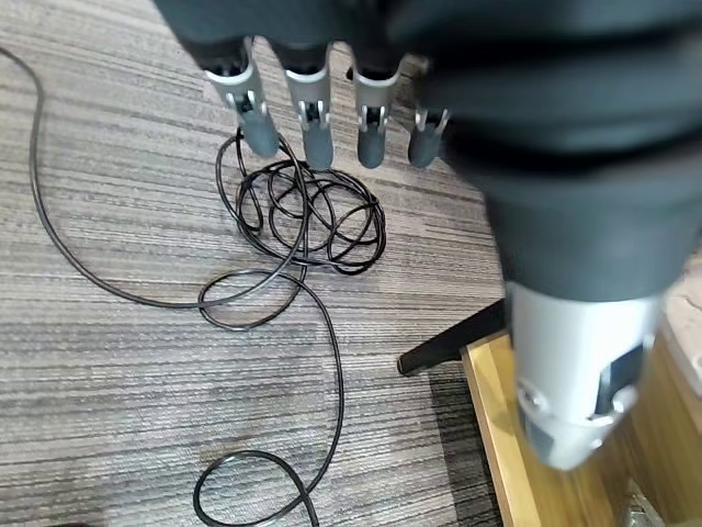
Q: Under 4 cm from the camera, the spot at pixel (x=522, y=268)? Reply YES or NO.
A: NO
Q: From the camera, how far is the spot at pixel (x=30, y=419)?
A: Roughly 27.1 cm.
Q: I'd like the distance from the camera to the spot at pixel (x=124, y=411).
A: 29.8 cm.
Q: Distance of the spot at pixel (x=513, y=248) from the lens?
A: I'd estimate 6.8 cm.
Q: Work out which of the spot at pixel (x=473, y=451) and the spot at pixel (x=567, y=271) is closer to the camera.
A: That's the spot at pixel (x=567, y=271).
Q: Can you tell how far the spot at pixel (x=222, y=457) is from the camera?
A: 31.0 cm.
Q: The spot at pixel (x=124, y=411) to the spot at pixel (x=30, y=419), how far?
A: Estimated: 6.4 cm.
